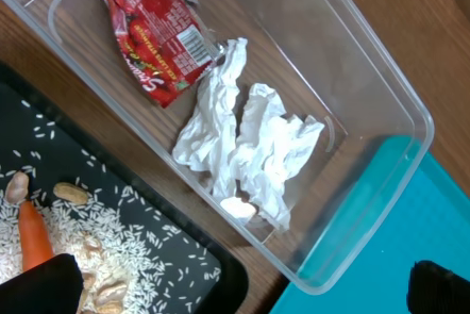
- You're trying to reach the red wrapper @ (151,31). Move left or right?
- left
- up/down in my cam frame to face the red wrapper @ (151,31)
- up
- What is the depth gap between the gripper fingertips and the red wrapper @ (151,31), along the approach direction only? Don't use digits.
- twenty-two centimetres
